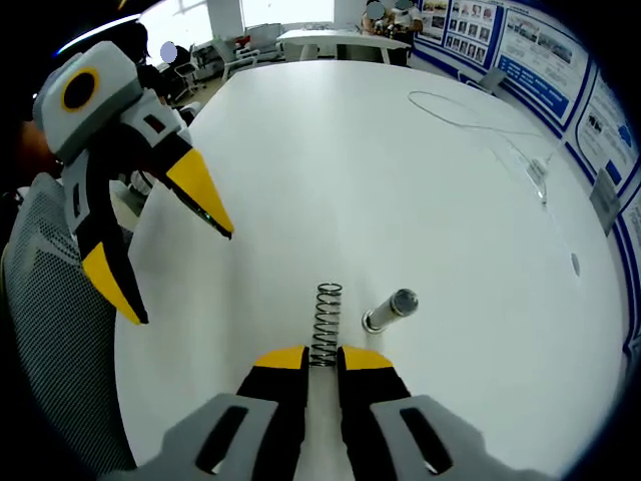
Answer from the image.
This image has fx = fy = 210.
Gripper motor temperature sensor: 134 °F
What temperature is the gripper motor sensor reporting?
134 °F
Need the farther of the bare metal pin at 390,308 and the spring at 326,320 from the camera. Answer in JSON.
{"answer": "spring"}
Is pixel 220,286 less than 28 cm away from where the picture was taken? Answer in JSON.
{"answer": true}
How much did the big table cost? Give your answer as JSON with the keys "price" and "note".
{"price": null, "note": "The price can't be told from the photo."}
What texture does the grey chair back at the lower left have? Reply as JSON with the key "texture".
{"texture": "mesh"}
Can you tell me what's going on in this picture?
A robot's black and yellow gripper fingers are at a metal coil spring on a white table, with a small metal cylinder beside it, a second gripper to the left, and chairs and wall posters around the room.
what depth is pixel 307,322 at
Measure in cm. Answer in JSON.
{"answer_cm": 13.0}
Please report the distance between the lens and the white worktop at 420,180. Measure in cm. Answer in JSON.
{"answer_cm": 19.0}
